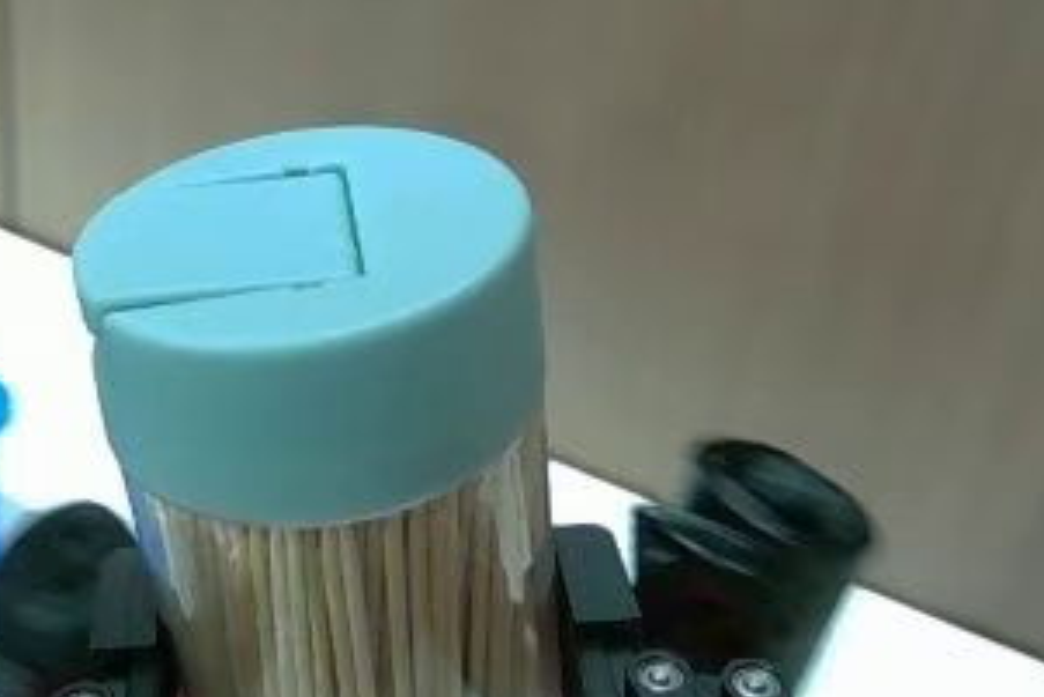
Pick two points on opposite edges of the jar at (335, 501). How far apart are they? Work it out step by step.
True size ~ 4.0 cm
Edge pixels: (135, 517), (546, 485)
Size in pixels = sqrt((546 - 135)**2 + (517 - 485)**2) = 412 px
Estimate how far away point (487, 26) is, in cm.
52.5
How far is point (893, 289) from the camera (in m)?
0.477
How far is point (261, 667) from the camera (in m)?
0.129
